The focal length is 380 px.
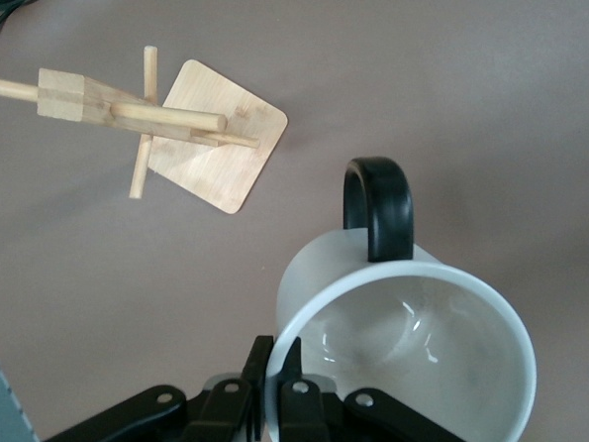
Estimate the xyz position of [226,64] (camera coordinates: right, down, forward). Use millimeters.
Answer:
(-94, -216, 533)

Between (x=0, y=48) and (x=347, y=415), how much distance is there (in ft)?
2.221

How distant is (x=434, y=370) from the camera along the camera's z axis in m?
0.180

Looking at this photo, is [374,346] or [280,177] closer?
[374,346]

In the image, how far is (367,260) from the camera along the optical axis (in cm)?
13.5

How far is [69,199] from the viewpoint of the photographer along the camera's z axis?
0.569 meters

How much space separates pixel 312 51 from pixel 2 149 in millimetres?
469

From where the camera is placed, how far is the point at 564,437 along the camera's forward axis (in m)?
0.590

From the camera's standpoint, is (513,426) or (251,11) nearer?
(513,426)

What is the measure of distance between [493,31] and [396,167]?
0.500 meters

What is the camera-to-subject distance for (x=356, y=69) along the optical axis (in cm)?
52.7

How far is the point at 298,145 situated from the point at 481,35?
0.944 ft

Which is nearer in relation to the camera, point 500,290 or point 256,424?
point 256,424

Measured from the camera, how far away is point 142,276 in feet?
1.906

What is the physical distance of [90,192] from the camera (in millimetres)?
566

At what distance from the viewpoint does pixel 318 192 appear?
1.813ft

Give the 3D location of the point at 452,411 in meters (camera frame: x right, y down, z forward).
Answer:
(0.069, 0.083, 0.164)

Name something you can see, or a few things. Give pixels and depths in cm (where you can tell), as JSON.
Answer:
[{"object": "black handle", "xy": [380, 207], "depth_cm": 12.9}, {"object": "rack", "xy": [213, 142]}]
